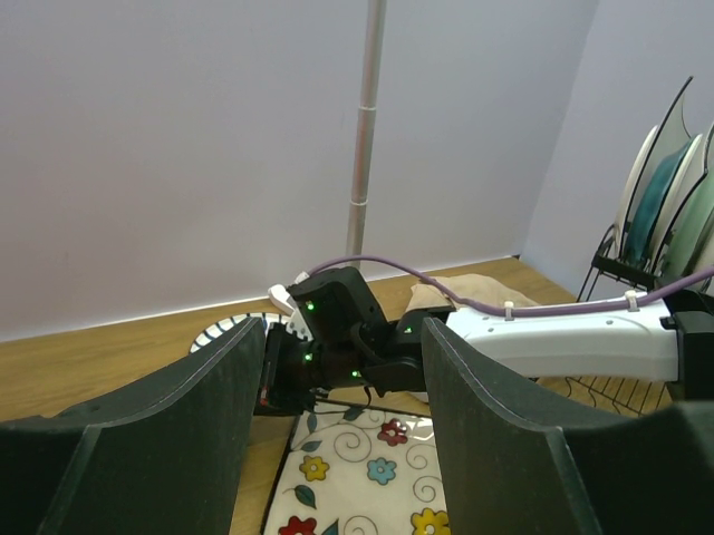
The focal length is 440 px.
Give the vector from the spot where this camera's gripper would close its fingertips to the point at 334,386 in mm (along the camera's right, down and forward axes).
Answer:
(-21, 102, 316)

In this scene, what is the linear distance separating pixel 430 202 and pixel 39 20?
0.679 m

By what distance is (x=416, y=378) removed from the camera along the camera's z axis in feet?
1.298

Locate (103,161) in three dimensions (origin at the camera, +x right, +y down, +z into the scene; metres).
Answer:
(-0.365, -0.159, 0.614)

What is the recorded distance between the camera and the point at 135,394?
0.083 meters

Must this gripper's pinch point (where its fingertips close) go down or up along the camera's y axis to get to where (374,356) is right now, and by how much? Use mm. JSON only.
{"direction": "down", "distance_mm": 60}

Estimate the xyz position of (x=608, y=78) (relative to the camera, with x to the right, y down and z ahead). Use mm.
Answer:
(503, -393, 874)

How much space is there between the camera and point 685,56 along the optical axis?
757 mm

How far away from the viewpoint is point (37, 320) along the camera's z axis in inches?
26.64

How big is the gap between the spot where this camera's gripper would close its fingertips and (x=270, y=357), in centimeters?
34.9

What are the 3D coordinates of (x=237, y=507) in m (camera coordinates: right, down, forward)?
(-0.134, 0.256, 0.472)

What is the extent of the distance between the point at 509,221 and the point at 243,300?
2.129 feet

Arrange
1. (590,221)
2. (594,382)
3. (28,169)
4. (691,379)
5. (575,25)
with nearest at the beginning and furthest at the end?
1. (691,379)
2. (28,169)
3. (594,382)
4. (575,25)
5. (590,221)

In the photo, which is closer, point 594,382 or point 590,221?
point 594,382

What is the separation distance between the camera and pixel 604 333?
0.341 metres

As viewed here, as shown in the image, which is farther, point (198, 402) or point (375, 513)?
point (375, 513)

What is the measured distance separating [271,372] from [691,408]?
462mm

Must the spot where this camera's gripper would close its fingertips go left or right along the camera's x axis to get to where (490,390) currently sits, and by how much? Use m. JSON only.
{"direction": "right", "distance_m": 0.031}

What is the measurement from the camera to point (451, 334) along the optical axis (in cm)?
12.2

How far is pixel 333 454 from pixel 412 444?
103 millimetres

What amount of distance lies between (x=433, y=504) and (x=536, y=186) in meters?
0.795

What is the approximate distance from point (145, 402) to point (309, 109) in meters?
0.699

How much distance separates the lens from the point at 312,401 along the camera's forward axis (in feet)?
1.676

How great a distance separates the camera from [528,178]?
1013 mm

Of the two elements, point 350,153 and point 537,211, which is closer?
point 350,153

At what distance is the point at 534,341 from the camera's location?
1.197 ft

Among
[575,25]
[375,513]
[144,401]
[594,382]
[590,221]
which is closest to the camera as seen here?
[144,401]
